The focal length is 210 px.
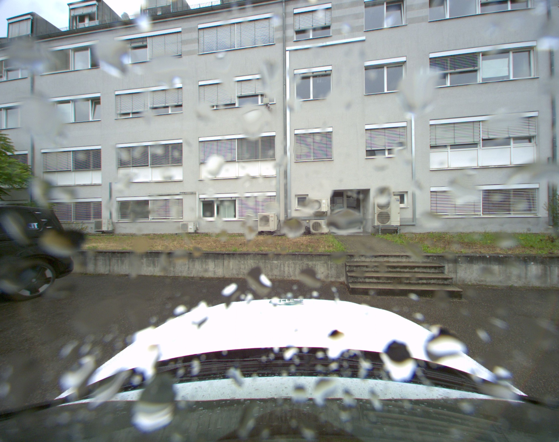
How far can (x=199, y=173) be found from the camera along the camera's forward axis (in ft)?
37.7

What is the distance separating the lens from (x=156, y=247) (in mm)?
6383

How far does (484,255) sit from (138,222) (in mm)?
14705

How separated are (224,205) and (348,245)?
302 inches

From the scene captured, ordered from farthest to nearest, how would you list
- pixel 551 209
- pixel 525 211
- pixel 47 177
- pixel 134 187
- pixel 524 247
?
pixel 47 177
pixel 134 187
pixel 525 211
pixel 551 209
pixel 524 247

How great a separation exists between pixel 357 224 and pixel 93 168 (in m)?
16.5

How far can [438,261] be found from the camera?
4669 mm

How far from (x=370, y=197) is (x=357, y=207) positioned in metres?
3.39

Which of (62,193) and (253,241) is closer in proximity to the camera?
(253,241)

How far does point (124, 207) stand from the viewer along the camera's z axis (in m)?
13.7

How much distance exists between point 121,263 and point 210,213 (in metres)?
7.85

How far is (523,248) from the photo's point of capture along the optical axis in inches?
205

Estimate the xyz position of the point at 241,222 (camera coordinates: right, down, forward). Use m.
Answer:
(-2.19, 0.13, 11.05)

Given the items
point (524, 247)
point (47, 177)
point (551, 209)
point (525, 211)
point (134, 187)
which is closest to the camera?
point (524, 247)

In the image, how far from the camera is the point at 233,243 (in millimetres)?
7046

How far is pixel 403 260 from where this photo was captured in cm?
476

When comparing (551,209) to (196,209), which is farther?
(196,209)

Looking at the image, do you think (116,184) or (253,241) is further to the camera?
(116,184)

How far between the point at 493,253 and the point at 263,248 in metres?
5.34

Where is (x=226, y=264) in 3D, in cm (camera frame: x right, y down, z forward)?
(-146, 114, 541)

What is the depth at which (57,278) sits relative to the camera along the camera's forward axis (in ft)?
15.6

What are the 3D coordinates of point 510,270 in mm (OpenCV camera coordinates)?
(4842, 1058, 4462)

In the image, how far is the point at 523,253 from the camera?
4461 mm
